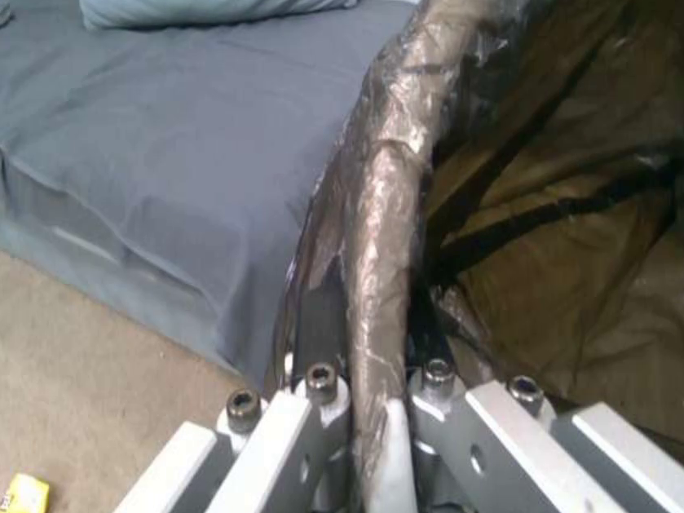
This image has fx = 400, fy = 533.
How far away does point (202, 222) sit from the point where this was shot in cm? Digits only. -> 45.9
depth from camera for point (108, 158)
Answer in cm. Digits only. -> 54.1
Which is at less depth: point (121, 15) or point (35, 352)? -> point (35, 352)
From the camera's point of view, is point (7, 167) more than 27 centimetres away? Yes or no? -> yes
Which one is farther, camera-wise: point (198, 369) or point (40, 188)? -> point (198, 369)
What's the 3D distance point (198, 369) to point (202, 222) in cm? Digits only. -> 32.7
